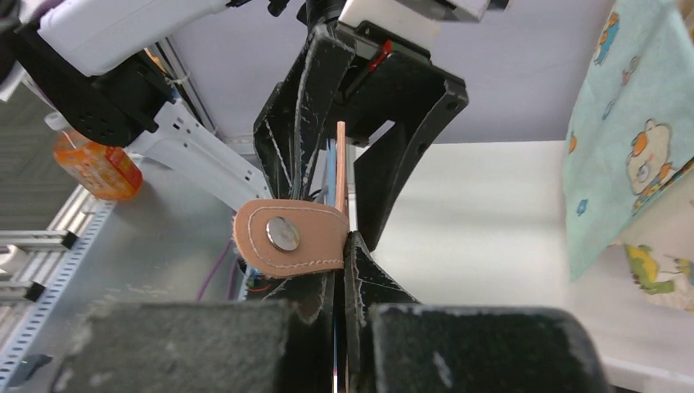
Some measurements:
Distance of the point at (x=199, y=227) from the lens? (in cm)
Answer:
68.6 centimetres
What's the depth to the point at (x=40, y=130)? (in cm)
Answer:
239.1 centimetres
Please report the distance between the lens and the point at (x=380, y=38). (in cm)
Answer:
19.2 centimetres
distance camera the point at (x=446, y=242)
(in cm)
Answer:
60.1 centimetres
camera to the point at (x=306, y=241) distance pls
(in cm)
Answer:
10.0 centimetres
